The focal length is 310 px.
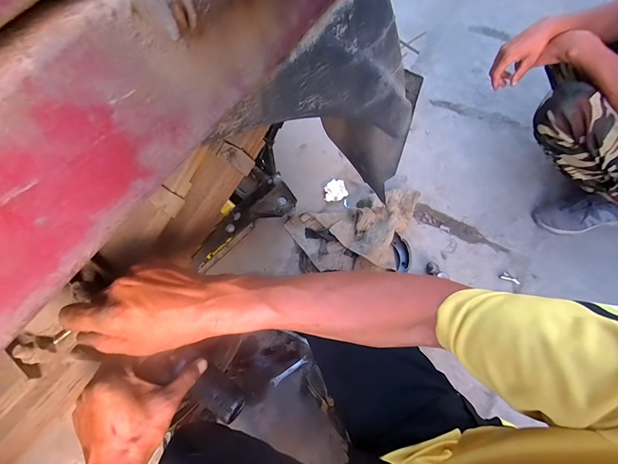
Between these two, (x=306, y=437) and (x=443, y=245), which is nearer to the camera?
(x=306, y=437)

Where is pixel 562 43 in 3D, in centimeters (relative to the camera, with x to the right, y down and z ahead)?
(56.1, -41.8, 68.5)

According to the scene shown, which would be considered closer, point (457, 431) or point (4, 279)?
point (4, 279)

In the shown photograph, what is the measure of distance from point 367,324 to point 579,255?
0.95 meters

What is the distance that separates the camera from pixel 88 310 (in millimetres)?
274

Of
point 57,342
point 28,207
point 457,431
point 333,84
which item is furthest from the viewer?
point 457,431

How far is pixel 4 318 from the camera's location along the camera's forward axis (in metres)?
0.09

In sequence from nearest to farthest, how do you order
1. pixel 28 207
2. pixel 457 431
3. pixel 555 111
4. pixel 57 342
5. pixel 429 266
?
1. pixel 28 207
2. pixel 57 342
3. pixel 457 431
4. pixel 555 111
5. pixel 429 266

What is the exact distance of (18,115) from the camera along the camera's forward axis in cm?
7.1

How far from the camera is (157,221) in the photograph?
1.225 feet

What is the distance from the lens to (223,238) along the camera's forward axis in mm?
893

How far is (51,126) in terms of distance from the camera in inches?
3.04

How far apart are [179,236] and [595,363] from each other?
0.43 meters

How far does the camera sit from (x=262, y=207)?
0.93 m

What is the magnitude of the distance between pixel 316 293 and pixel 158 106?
249 millimetres

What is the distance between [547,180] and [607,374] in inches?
40.25

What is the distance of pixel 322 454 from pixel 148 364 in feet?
1.99

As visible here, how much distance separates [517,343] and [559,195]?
3.161ft

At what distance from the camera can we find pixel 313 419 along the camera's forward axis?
787 millimetres

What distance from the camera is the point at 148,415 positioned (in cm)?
31.8

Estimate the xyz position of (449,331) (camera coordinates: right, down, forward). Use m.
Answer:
(0.134, 0.096, 0.296)

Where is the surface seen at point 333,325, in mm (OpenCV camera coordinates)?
(25, 97, 319)

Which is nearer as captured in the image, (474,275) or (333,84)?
(333,84)
